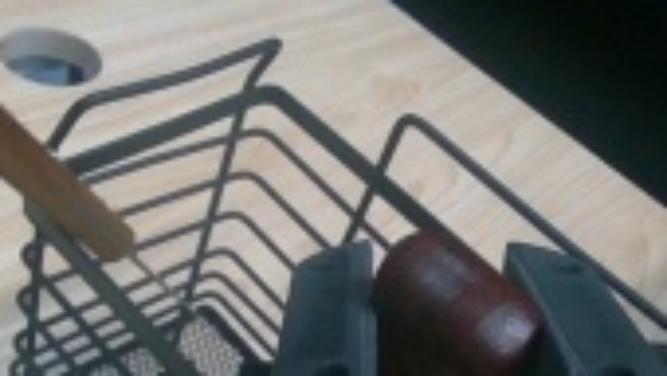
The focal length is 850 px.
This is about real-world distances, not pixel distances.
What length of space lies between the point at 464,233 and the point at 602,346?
364mm

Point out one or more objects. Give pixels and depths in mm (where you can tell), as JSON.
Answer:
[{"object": "basket", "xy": [174, 350]}, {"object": "wooden-handled utensil", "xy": [457, 311], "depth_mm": 90}]

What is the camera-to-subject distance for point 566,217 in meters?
0.477

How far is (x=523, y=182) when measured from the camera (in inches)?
19.28

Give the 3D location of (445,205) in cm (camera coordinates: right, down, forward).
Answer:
(5.9, 1.0, 45.1)

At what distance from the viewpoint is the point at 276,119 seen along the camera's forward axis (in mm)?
465

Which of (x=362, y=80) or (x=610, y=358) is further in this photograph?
(x=362, y=80)

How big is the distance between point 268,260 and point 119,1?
0.674 feet

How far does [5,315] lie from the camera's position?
313mm

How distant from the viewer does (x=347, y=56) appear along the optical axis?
53.3cm

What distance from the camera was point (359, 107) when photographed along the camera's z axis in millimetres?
493

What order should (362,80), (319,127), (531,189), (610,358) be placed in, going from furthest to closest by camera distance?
(362,80) > (531,189) > (319,127) > (610,358)

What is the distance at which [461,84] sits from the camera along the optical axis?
0.553m

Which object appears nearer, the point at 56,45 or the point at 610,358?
the point at 610,358

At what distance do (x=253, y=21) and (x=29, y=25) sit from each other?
0.435ft

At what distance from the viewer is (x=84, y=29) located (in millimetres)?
467

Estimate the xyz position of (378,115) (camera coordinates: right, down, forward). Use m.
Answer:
(0.026, -0.040, 0.494)

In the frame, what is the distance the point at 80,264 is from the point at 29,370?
78mm
